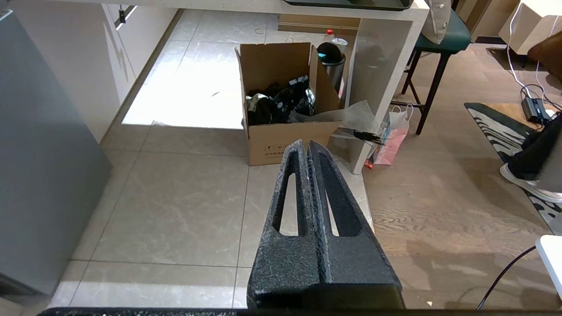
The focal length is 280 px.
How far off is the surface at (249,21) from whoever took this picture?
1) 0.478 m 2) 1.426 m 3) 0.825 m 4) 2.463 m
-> 4
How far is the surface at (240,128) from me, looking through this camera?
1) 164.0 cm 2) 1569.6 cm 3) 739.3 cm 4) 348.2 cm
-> 1
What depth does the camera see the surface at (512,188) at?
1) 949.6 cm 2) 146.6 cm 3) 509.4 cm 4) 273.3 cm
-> 2
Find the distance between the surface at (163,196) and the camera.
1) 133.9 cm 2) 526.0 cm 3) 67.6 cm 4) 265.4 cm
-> 1
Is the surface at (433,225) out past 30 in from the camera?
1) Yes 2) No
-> 1
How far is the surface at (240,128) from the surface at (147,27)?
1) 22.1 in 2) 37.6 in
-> 2
